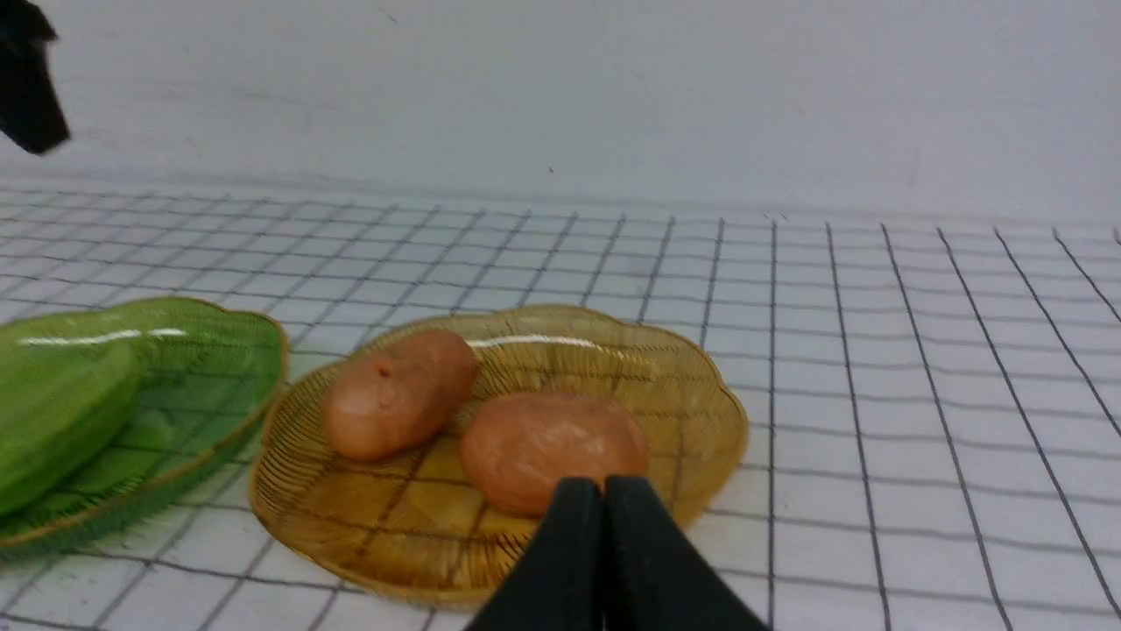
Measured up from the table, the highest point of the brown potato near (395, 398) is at 60 mm.
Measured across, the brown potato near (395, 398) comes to 55 mm.
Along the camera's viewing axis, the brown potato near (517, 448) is 370 mm out.
